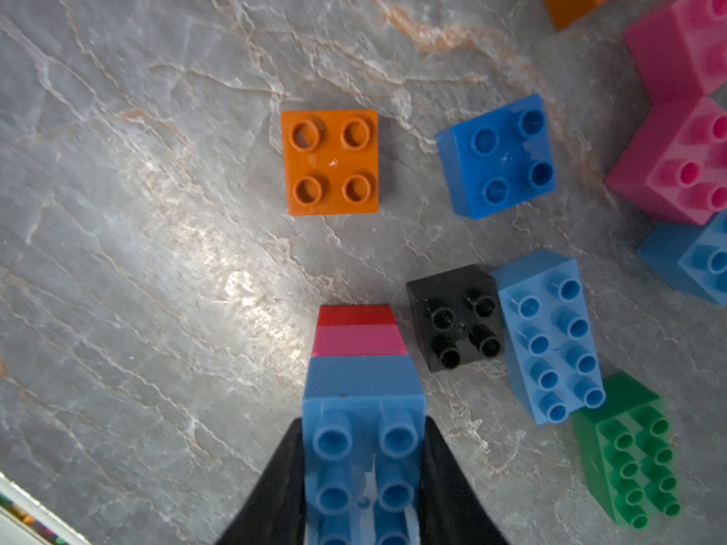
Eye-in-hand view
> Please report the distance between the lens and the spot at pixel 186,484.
15.4 cm
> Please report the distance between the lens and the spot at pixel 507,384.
15.3 cm
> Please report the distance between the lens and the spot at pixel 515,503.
17.3 cm
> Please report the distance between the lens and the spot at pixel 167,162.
11.5 cm
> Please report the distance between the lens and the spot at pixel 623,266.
14.1 cm
